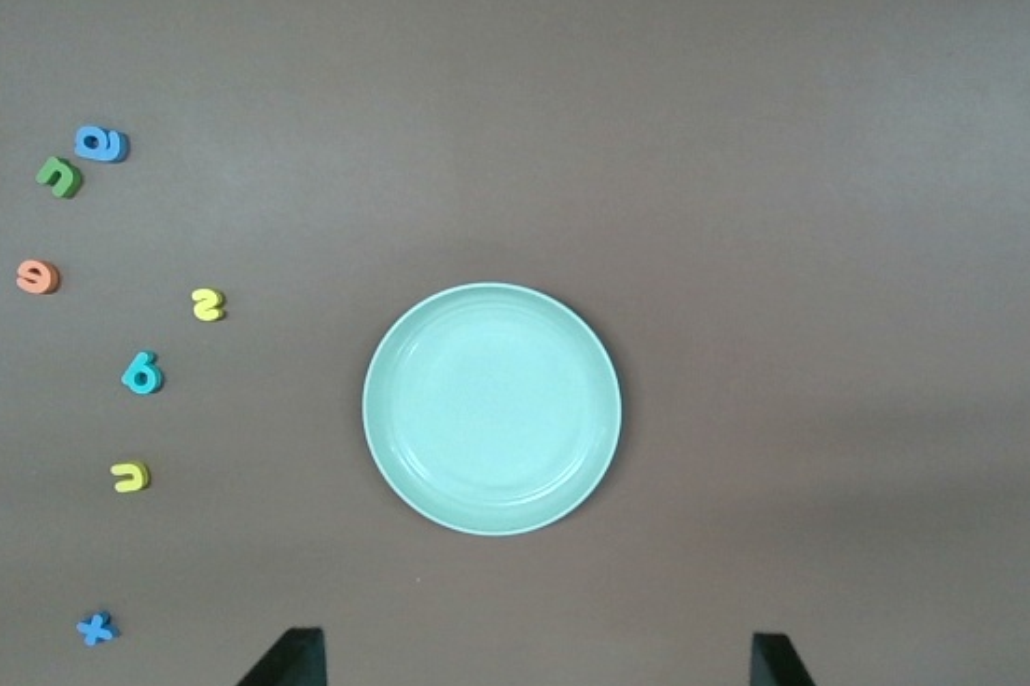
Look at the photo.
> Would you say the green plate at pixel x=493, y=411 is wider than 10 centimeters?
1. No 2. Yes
2
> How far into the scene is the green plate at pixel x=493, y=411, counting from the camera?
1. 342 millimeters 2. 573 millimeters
2
